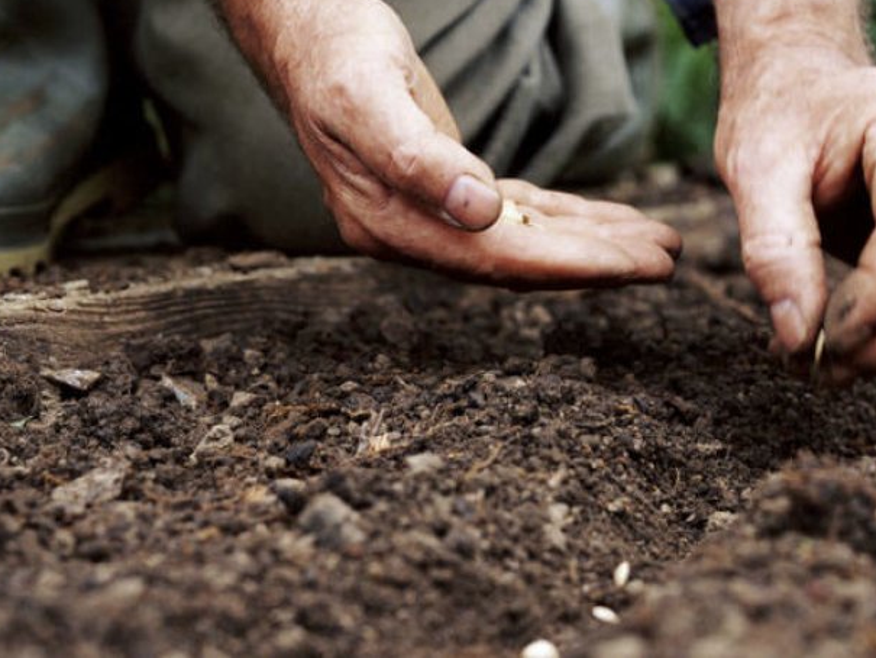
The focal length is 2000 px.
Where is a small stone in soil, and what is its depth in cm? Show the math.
Position in the image: (332, 522)
Edge pixels: (304, 509), (367, 538)
Span in the image = sqrt((367 - 304)**2 + (538 - 509)**2) = 69 px
Actual span ~ 2.5 cm
Distance = focal length * actual span / span in the image = 2000 * 2.5 / 69 = 72.5 cm
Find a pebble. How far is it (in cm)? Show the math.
Position in the image: (91, 489)
Edge pixels: (55, 506), (128, 470)
Span in the image = sqrt((128 - 55)**2 + (506 - 470)**2) = 81 px
Actual span ~ 3.1 cm
Distance = focal length * actual span / span in the image = 2000 * 3.1 / 81 = 76.5 cm
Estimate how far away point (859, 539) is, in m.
0.707
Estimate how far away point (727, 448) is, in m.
0.856
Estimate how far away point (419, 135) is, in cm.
82.0
